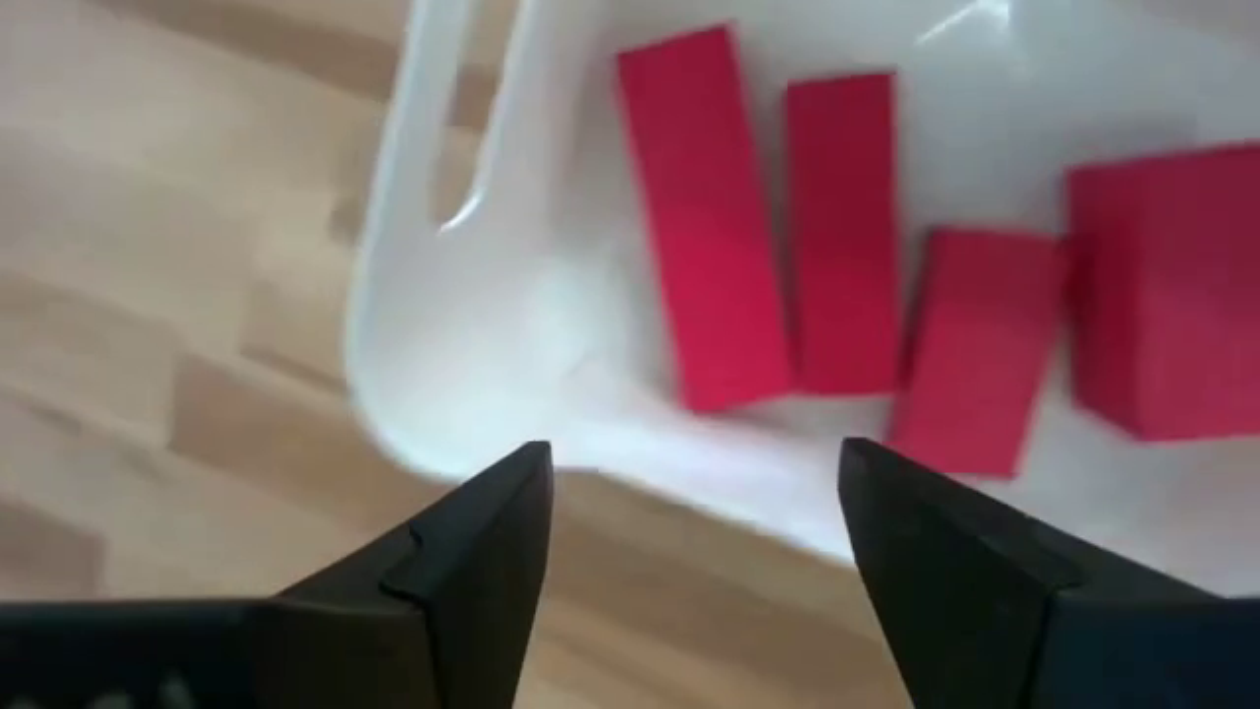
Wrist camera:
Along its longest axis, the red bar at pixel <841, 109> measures 75 millimeters.
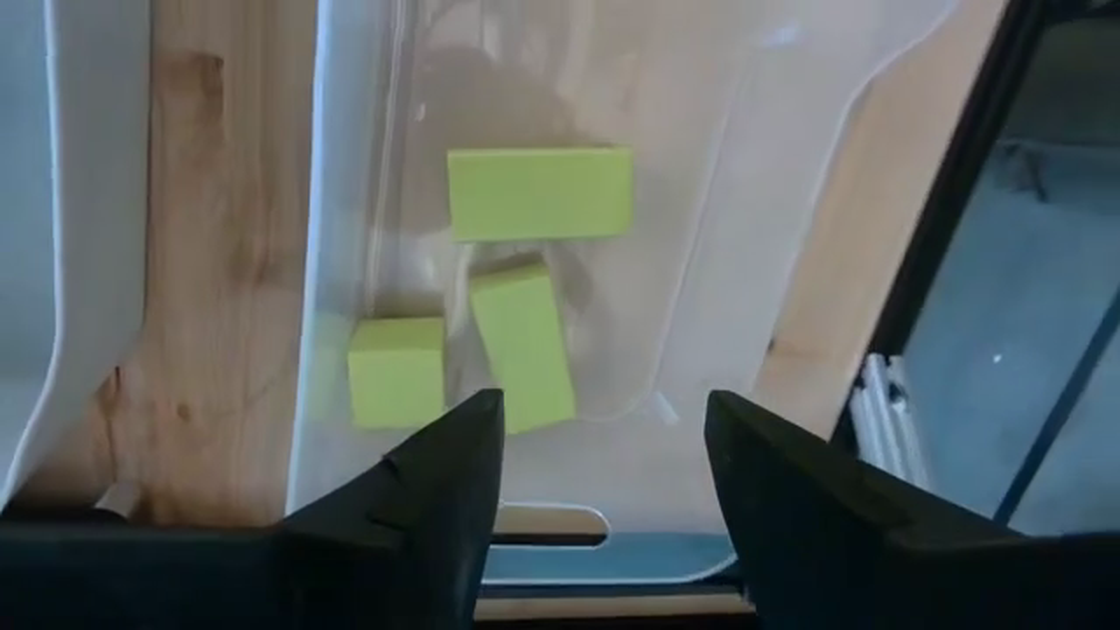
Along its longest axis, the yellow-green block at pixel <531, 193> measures 59 millimeters.
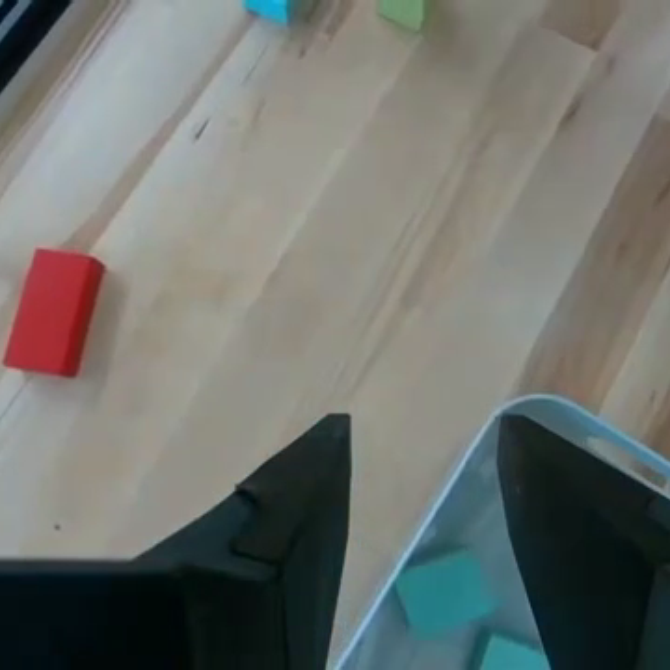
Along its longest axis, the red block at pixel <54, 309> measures 58 millimeters.
